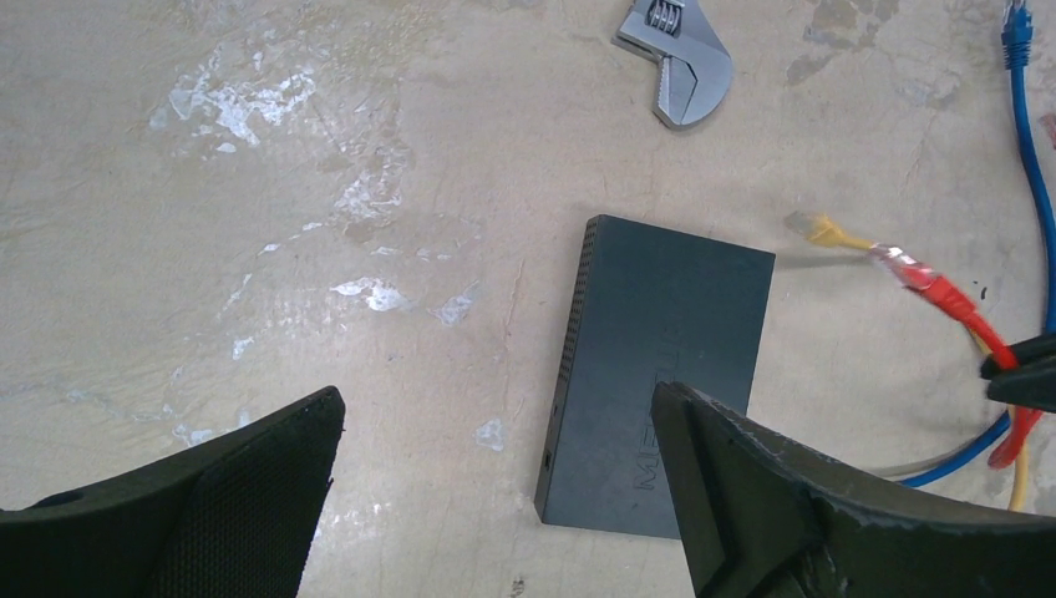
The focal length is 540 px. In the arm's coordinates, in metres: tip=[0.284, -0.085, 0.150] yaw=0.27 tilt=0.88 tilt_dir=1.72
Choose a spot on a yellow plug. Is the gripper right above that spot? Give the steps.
Yellow plug: pixel (816, 227)
Where the gripper would land: (481, 356)
Offset right in the picture ≈ 0.197 m
Offset up in the picture ≈ 0.076 m
Picture right, in the arm's axes = (cos(yaw), sin(yaw)) = (cos(0.27), sin(0.27)) = (0.964, 0.267)
Picture up, in the arm's axes = (-sin(yaw), cos(yaw)) = (-0.267, 0.964)
Move = offset right * picture right + offset up * picture up = 0.197 * (0.964, 0.267) + 0.076 * (-0.267, 0.964) = (0.170, 0.126) m
New position = tip + move = (0.284, -0.085) + (0.170, 0.126) = (0.454, 0.041) m
Length of the move = sqrt(0.170^2 + 0.126^2) = 0.212 m
Lined up (within 0.02 m)? 0.212 >= 0.02, so no
